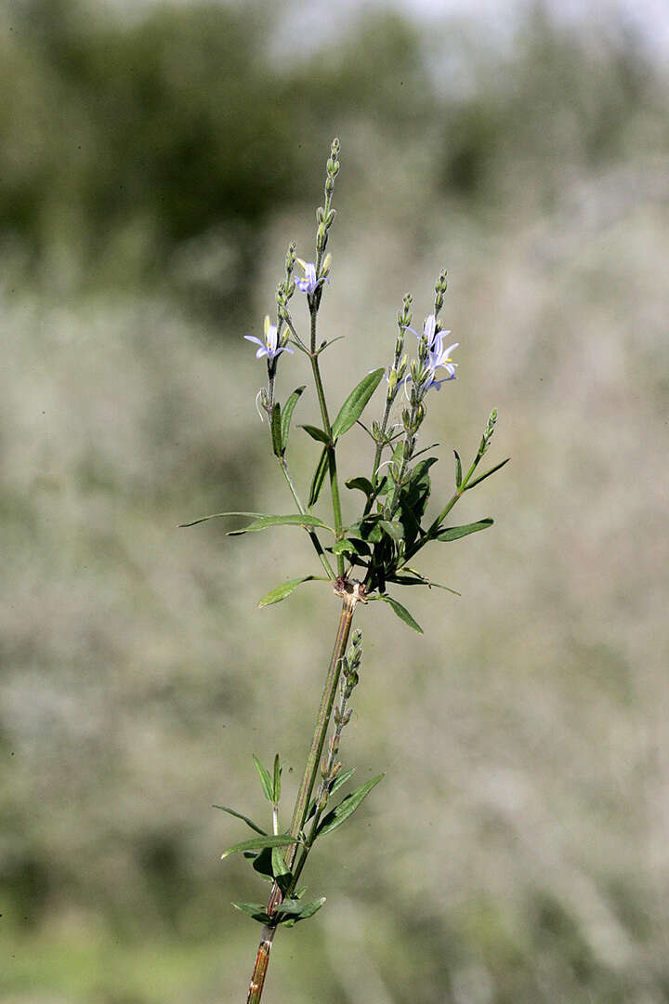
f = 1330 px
Along the camera's viewing axis, the hairy stem @ [329, 434] is 19.2 inches out.
Along the camera's viewing axis, the green stem @ [322, 722] is 18.4 inches out.
Along the camera's viewing axis, the bud cluster @ [327, 210] is 19.2 inches out.
